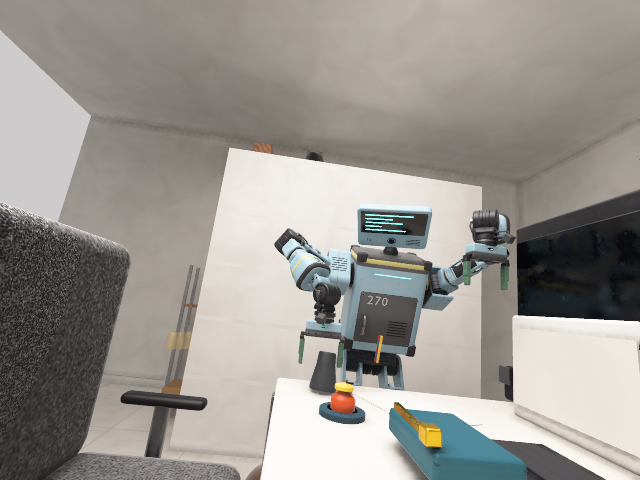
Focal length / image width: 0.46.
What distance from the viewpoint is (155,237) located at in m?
3.589

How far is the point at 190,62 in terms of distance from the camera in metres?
2.723

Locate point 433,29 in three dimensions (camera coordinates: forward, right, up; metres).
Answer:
(2.138, 0.790, 1.465)

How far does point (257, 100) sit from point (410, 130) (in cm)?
164.2

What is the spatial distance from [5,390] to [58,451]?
30.9cm

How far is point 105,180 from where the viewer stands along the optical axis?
144.42 inches

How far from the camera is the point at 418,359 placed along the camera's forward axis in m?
2.291

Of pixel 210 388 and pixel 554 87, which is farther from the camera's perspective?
pixel 554 87

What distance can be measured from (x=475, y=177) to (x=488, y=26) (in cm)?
237.1

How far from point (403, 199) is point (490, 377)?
8.532 ft

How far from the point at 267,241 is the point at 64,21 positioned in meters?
2.398

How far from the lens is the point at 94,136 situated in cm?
376.5

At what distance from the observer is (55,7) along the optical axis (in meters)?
2.332

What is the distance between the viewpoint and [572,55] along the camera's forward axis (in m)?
2.206

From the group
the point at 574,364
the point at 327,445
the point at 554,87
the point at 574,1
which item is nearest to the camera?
the point at 327,445

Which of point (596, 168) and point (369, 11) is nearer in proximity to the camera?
point (369, 11)

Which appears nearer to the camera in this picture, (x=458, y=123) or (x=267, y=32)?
(x=267, y=32)

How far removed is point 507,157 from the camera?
142.01 inches

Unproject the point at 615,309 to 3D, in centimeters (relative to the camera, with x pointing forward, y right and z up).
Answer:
(81.1, 78.0, -18.3)

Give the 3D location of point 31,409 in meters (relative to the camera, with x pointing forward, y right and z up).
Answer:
(0.692, -0.650, -0.382)

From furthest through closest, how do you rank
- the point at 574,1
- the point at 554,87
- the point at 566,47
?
the point at 554,87, the point at 566,47, the point at 574,1

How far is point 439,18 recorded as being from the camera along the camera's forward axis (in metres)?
2.056

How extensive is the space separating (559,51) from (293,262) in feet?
8.354
